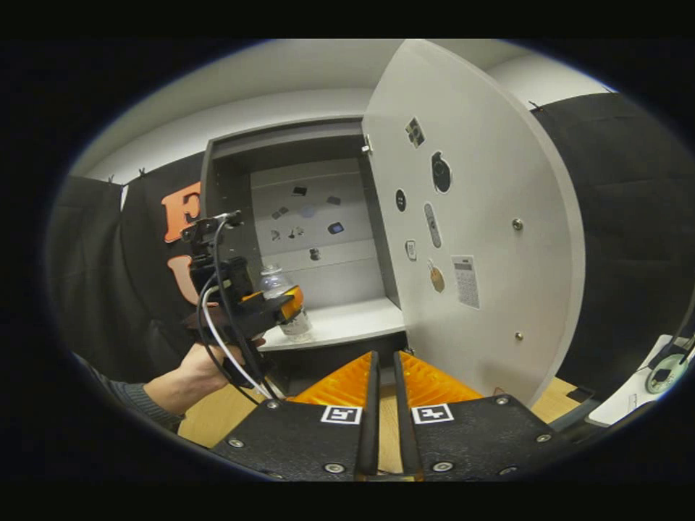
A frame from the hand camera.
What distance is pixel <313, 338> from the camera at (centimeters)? approx. 50.3 centimeters
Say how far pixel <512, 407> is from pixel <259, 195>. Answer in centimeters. approx. 84.9 centimeters
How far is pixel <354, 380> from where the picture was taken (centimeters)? approx. 10.0 centimeters
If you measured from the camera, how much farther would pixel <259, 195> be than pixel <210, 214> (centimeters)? approx. 35.1 centimeters
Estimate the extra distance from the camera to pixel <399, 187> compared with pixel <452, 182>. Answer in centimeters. approx. 12.9 centimeters
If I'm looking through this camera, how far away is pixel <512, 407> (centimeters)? approx. 4.8 centimeters
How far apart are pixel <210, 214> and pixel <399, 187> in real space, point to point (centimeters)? approx. 36.0 centimeters
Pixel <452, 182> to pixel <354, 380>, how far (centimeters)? approx. 18.7 centimeters
